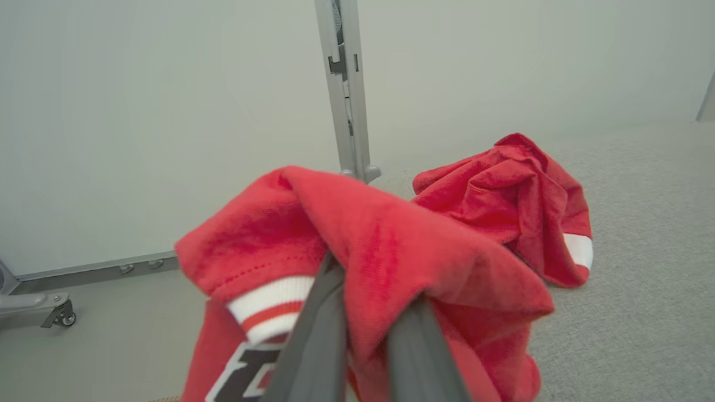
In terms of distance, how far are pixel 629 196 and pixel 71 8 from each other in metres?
0.952

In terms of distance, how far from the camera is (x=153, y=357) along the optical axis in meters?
0.676

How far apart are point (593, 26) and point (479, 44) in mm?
277

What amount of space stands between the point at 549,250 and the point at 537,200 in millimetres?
45

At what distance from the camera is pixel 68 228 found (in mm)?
791

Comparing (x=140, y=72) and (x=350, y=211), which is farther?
(x=140, y=72)

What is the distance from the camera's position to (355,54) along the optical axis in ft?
2.249

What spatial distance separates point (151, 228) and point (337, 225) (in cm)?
90.8

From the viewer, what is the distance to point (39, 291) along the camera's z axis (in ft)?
2.904

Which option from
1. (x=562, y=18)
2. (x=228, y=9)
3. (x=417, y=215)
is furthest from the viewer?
(x=562, y=18)

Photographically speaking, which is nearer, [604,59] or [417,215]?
[417,215]

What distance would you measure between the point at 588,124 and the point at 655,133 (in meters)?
0.369

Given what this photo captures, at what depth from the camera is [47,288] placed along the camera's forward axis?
0.890m

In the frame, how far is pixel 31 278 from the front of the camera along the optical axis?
85.1cm

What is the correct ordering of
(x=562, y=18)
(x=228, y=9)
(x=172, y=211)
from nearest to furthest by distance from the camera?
1. (x=228, y=9)
2. (x=562, y=18)
3. (x=172, y=211)

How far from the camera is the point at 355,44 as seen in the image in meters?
0.676

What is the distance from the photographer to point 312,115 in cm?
73.8

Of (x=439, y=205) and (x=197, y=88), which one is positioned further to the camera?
(x=197, y=88)

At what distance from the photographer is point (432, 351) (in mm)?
62

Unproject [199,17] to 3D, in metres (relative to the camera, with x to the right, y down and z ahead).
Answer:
(-0.308, -0.360, 0.612)

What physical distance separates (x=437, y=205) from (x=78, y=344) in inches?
35.54

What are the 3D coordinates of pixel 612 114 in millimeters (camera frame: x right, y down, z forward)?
(673, -229, 834)

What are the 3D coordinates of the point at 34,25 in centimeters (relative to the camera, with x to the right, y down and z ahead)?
(-62.1, -33.8, 57.4)
